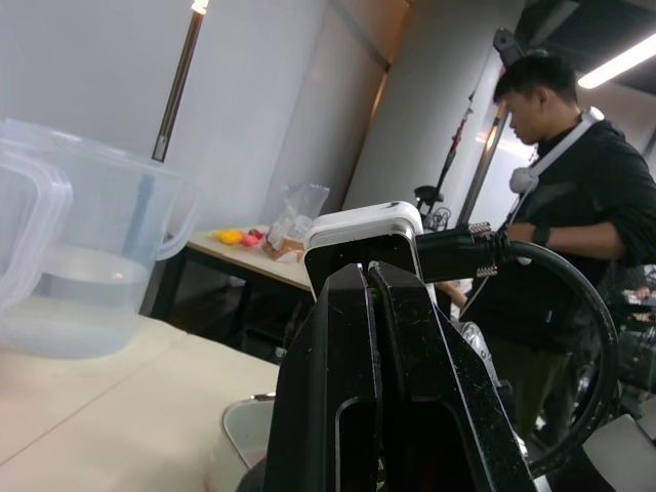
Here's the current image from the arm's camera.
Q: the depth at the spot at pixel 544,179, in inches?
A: About 41.6 in from the camera.
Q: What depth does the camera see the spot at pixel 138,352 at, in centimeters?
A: The depth is 56.6 cm.
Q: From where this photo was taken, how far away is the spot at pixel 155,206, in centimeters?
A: I'd say 51.9 cm.
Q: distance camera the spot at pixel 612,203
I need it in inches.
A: 37.3 in, roughly.
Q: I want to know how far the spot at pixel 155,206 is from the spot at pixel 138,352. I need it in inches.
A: That's roughly 8.3 in.
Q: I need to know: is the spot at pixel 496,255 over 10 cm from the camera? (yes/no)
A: Yes.
